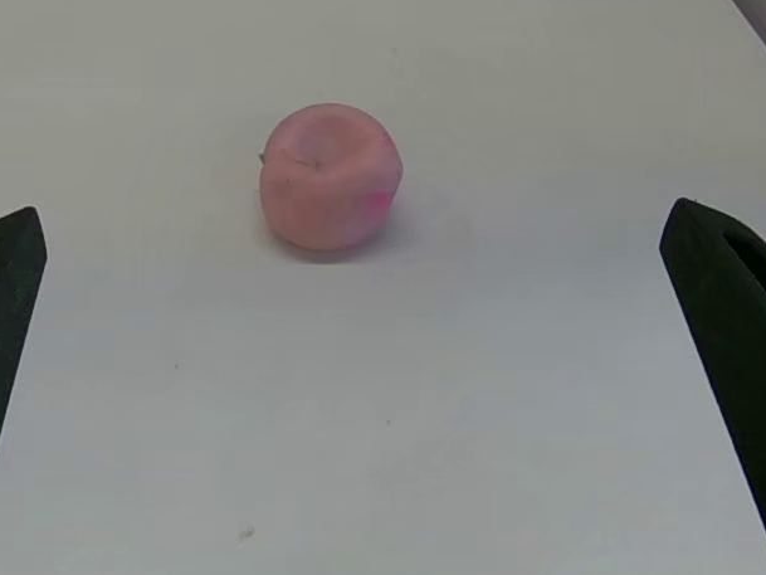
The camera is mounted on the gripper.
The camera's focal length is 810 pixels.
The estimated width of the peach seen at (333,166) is 0.055 m.
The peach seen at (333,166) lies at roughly 0.317 m from the camera.
